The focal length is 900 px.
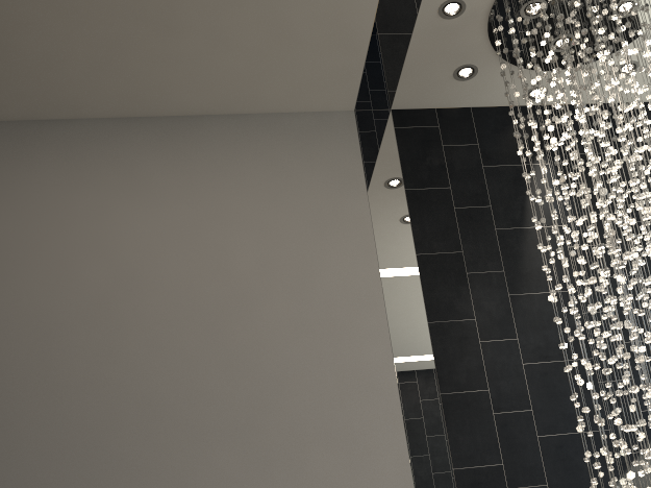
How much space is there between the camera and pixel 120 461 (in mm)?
5854

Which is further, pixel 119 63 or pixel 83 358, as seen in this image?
pixel 119 63

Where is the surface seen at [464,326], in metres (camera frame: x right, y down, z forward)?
(1.02, 0.61, 6.61)

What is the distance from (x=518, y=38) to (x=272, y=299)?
2605 millimetres

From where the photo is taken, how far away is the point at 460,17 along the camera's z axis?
6.64 m

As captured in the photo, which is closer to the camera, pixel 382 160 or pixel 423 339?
pixel 423 339

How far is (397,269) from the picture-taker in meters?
6.78

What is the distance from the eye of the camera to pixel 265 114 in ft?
23.9

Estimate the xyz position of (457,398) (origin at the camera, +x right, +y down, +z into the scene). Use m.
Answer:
(0.95, 1.10, 6.33)

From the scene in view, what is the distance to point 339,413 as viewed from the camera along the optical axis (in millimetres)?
6182

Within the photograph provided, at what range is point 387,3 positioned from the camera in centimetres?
643

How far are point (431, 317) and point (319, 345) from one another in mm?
873

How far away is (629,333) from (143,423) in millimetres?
3367

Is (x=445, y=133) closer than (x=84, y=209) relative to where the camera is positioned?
No

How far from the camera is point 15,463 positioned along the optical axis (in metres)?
5.77

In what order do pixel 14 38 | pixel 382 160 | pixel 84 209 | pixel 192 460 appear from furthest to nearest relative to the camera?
1. pixel 382 160
2. pixel 84 209
3. pixel 14 38
4. pixel 192 460

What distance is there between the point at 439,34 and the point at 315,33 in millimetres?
895

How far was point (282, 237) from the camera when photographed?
268 inches

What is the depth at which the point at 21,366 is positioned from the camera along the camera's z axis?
20.0ft

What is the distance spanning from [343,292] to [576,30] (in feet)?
7.81

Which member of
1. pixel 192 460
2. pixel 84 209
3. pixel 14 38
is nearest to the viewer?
pixel 192 460

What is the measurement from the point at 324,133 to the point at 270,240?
3.40 ft

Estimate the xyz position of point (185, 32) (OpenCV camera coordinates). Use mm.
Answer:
(-933, -1379, 6440)
